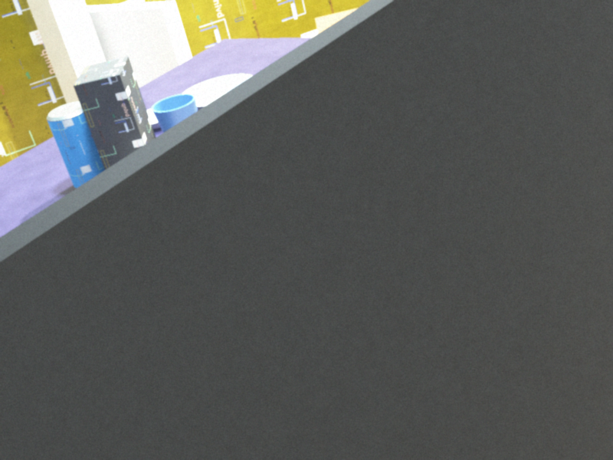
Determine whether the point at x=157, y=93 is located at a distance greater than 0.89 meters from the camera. yes
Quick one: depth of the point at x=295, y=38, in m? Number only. 1.73
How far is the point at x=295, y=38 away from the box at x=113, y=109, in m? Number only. 0.66
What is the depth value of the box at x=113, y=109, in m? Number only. 1.17
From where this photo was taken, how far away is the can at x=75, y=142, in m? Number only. 1.23
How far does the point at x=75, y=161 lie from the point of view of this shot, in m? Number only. 1.24
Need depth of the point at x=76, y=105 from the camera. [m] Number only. 1.24
